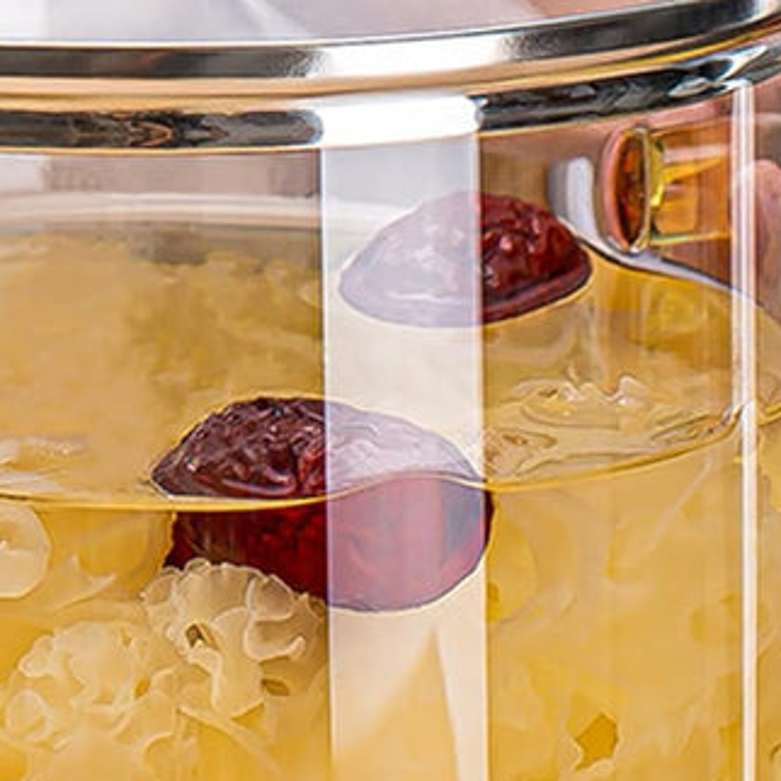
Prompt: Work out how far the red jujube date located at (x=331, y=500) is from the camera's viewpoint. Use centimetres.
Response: Its depth is about 56.6 cm.

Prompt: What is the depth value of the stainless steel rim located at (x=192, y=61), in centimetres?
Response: 54.6 cm.

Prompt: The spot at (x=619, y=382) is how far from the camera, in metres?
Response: It's about 0.593 m away.

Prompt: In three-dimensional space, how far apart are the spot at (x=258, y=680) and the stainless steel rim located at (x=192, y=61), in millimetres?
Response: ~83 mm

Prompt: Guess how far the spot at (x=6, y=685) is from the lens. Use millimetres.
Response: About 571 mm.

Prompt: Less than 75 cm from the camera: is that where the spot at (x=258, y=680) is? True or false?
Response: True

